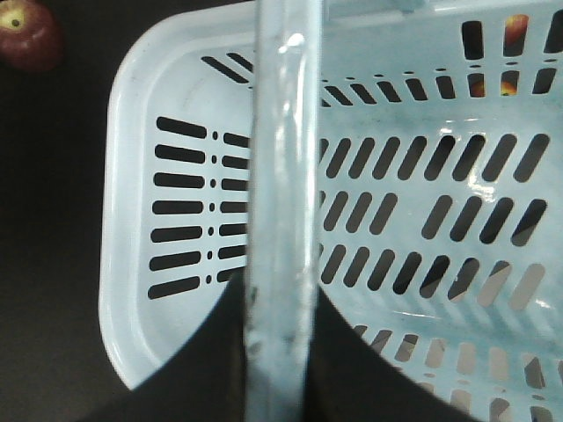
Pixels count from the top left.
Prompt: Ranking the spot at pixel (265, 87) and the spot at pixel (208, 280) by distance from the camera, which comes out farther?
Response: The spot at pixel (208, 280).

Prompt: How far is the spot at pixel (20, 406) from where the picture was taken in mm?
Response: 453mm.

Prompt: I need to know which is nearer the camera, the spot at pixel (262, 156) or the spot at pixel (178, 41).
Response: The spot at pixel (262, 156).

